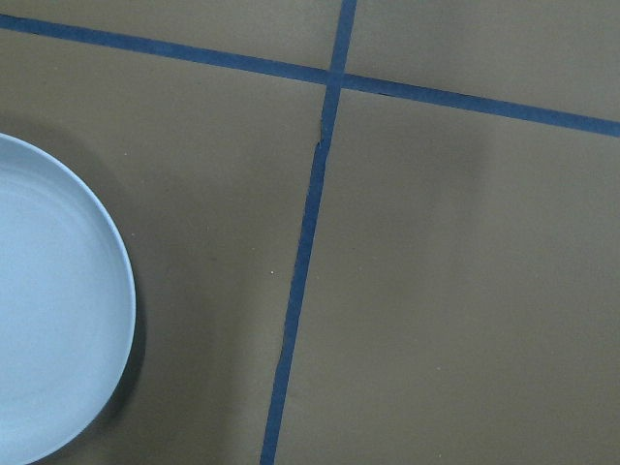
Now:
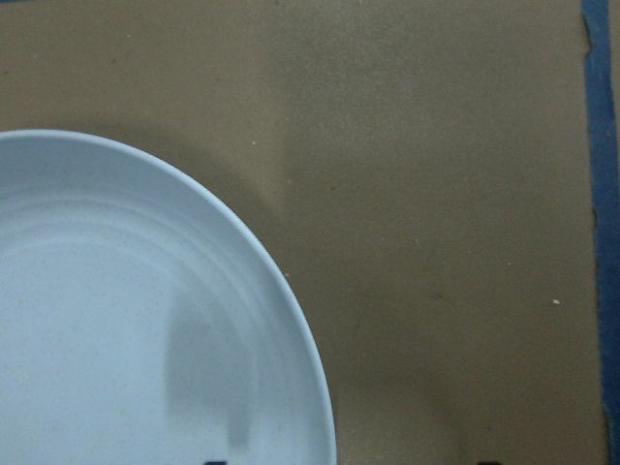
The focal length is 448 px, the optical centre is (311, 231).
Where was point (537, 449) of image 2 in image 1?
[248, 342]
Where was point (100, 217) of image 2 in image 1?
[25, 181]
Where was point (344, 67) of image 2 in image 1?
[185, 120]
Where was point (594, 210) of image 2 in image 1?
[302, 228]
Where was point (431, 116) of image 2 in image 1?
[229, 160]
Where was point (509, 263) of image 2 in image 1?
[253, 248]
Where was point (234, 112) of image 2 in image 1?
[116, 133]
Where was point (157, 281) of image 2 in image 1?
[56, 224]
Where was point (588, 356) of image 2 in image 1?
[282, 301]
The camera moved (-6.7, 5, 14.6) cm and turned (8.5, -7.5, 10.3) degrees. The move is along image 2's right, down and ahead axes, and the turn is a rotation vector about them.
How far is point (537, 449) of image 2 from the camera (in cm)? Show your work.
Match in image 1: (248, 342)
Lens distortion: small
Corrected for the turn = (248, 342) rotated by (-8.5, 7.5, -10.3) degrees = (333, 419)
Parallax in x = 333 - 537 = -204 px
Pixels from centre = 333 - 311 = 22 px
Depth = (focal length · move right - pixels from centre · move ahead) / parallax = (448 · (-6.7) - 22 · 14.6) / (-204) = (-3001.6 - 321.2) / (-204) = -3322.8 / (-204) = 16.3 cm
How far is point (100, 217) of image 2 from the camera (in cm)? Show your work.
Match in image 1: (25, 181)
Lens distortion: small
Corrected for the turn = (25, 181) rotated by (-8.5, 7.5, -10.3) degrees = (103, 292)
Parallax in y = 292 - 217 = 75 px
Pixels from centre = 292 - 231 = 61 px
Depth = (focal length · move down - pixels from centre · move ahead) / parallax = (448 · 5 - 61 · 14.6) / 75 = (2240 - 890.6) / 75 = 1349.4 / 75 = 18.0 cm
